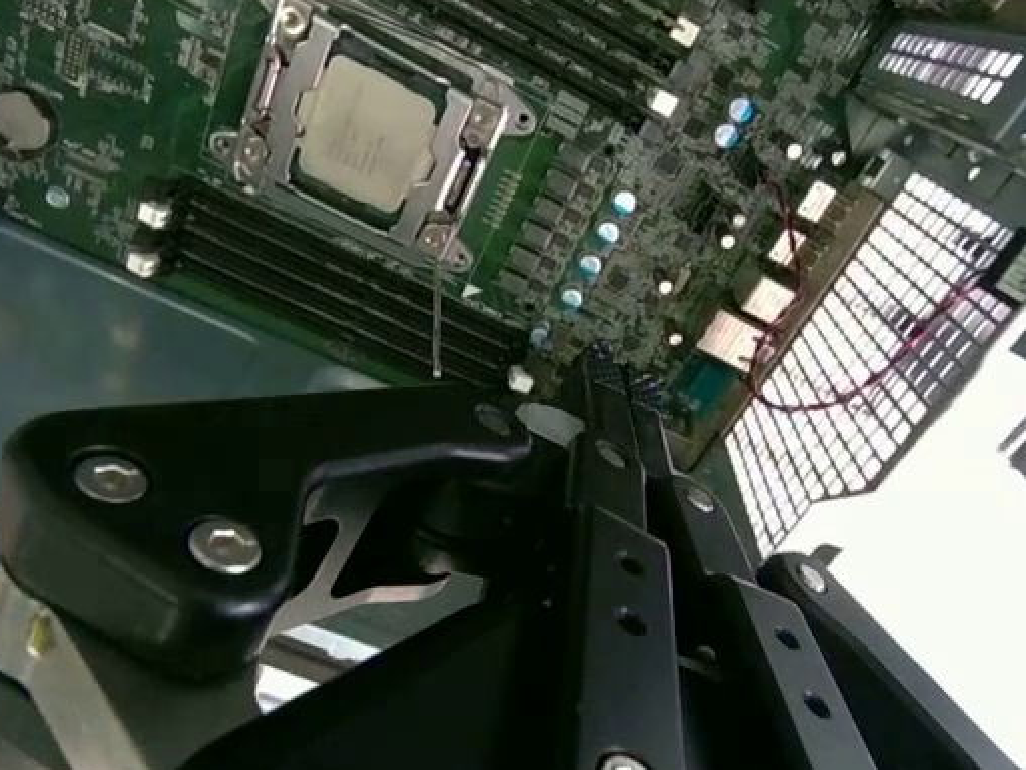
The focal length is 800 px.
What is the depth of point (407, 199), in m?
0.29
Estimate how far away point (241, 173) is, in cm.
28.8
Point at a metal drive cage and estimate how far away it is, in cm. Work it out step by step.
Pixel: (900, 327)
Endpoints: (756, 536), (980, 214)
Size in pixels = √((980 - 756)² + (536 - 214)²) = 392 px
Actual size ≈ 10.9 cm
Distance from the camera = focal length × actual size / size in pixels = 800 × 10.9 / 392 = 22.2 cm
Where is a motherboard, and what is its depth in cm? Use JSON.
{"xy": [463, 179], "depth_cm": 28.6}
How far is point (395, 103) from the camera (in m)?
0.27
